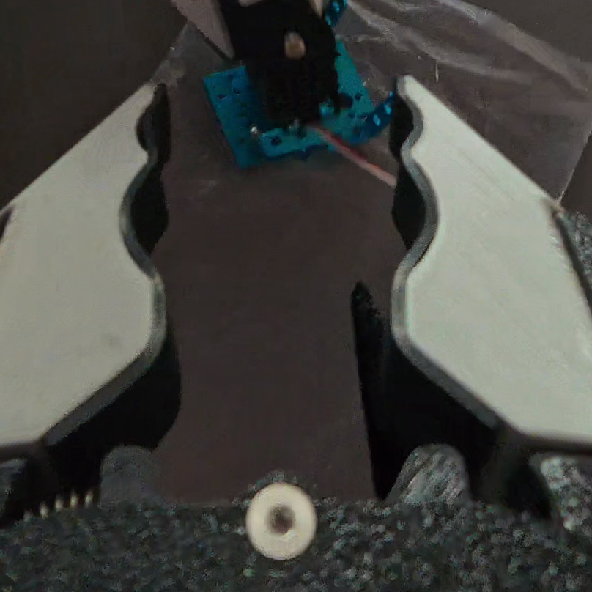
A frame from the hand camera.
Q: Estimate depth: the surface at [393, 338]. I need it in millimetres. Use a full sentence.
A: Relative to the camera, the surface at [393, 338] sits at a depth of 78 mm.
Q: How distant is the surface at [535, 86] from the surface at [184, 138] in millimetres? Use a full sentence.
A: The vector from the surface at [184, 138] to the surface at [535, 86] has a length of 154 mm.
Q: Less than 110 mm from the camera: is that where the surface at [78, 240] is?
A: Yes.
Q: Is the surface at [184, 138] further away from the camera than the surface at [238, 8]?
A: Yes.
